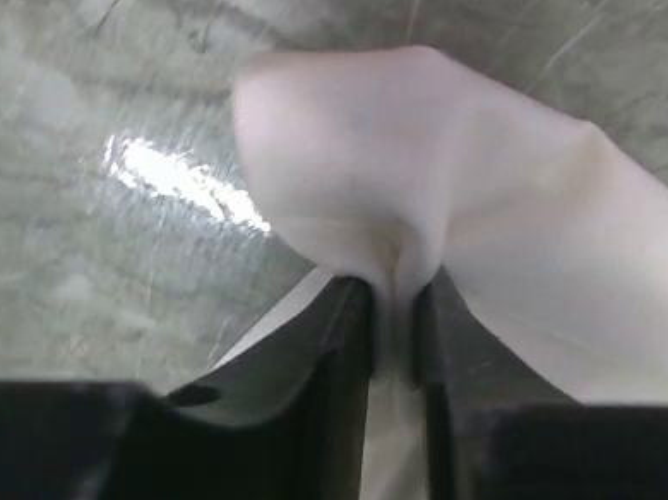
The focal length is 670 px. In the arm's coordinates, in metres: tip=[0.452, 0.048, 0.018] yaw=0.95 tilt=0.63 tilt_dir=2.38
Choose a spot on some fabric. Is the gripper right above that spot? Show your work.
Fabric: at (398, 165)
Going straight down, the gripper lands at: (397, 274)
Error right in the picture ~ 0.000 m
Error up in the picture ~ 0.026 m
Picture right, in the arm's axes = (cos(yaw), sin(yaw)) = (cos(0.95), sin(0.95)) = (0.582, 0.813)
Picture up, in the arm's axes = (-sin(yaw), cos(yaw)) = (-0.813, 0.582)
Move = error right * picture right + error up * picture up = 0.000 * (0.582, 0.813) + 0.026 * (-0.813, 0.582) = (-0.021, 0.015) m
New position = tip + move = (0.452, 0.048) + (-0.021, 0.015) = (0.431, 0.063) m
Distance to move = sqrt((-0.021)**2 + 0.015**2) = 0.026 m
Lined up (within 0.02 m)? 0.026 >= 0.02, so no
